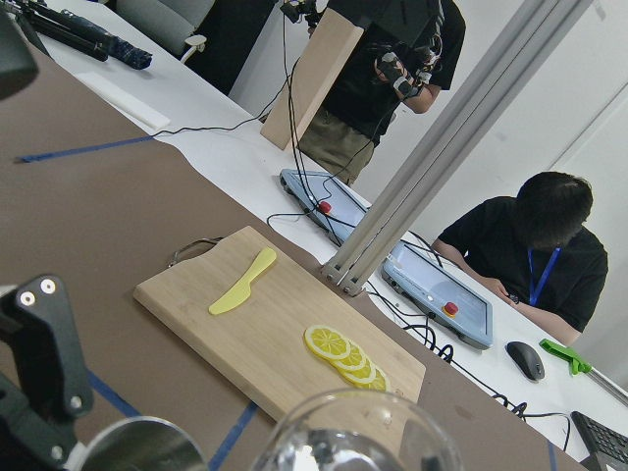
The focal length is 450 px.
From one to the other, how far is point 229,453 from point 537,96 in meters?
2.340

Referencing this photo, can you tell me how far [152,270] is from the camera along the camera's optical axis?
52.4 centimetres

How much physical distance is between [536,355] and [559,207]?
49.1cm

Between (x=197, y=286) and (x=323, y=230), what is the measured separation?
581 mm

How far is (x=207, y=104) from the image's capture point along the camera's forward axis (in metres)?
1.312

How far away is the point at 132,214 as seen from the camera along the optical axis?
58.4 centimetres

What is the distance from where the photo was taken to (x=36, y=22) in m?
1.055

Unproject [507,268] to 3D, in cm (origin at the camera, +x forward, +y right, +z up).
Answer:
(154.4, 65.5, -11.7)

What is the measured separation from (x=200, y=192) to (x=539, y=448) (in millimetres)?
636

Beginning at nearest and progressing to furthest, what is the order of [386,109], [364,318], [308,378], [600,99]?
[308,378] < [364,318] < [386,109] < [600,99]

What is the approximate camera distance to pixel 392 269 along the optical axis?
104.7cm

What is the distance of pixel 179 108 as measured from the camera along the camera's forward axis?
118.5 centimetres

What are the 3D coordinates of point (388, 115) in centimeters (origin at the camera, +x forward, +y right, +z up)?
(169.9, 27.3, 44.5)

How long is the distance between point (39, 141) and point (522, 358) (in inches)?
41.82

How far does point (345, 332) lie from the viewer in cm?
60.0

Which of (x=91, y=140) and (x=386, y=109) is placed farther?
(x=386, y=109)

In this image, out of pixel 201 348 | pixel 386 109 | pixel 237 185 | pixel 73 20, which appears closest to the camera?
pixel 201 348

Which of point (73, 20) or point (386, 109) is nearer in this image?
point (73, 20)

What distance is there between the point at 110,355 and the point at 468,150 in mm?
473

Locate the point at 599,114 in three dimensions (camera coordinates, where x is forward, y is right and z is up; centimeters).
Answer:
(217.1, 136.2, 57.5)

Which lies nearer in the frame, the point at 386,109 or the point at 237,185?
the point at 237,185

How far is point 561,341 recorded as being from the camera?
1449mm

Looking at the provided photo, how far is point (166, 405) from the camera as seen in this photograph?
0.403m
